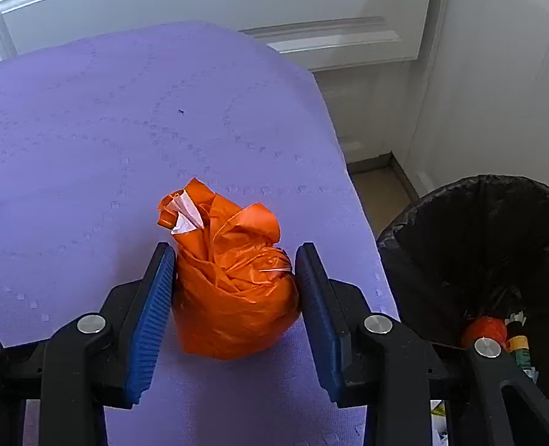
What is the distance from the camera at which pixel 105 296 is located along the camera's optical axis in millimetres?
139

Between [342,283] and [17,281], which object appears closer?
[342,283]

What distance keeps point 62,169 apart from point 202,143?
3.17 inches

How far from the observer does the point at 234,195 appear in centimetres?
17.0

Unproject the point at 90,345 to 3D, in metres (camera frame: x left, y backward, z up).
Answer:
(0.038, -0.071, -0.028)

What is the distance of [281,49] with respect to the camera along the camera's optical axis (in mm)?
549

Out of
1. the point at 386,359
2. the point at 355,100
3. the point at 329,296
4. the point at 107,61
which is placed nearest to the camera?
the point at 386,359

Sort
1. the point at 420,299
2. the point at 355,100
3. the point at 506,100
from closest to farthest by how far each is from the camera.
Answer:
the point at 420,299 < the point at 506,100 < the point at 355,100

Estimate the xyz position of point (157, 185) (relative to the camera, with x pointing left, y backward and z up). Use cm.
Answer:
(5.6, -17.4, 1.8)

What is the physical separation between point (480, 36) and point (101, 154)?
1.923 ft

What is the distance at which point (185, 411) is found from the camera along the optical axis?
4.51 inches

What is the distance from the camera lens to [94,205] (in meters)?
0.17

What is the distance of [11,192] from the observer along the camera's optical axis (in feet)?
0.56

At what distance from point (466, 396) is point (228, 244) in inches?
3.14

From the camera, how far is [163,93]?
0.720 feet

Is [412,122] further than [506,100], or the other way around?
[412,122]

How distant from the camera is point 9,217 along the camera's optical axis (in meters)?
0.16

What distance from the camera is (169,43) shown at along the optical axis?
0.864ft

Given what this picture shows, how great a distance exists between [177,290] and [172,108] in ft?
0.44

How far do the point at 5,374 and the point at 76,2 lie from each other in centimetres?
50.0

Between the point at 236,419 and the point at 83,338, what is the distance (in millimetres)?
65

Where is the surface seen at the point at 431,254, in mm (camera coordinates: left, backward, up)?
(-131, -292, -30)

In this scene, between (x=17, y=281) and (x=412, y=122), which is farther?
(x=412, y=122)
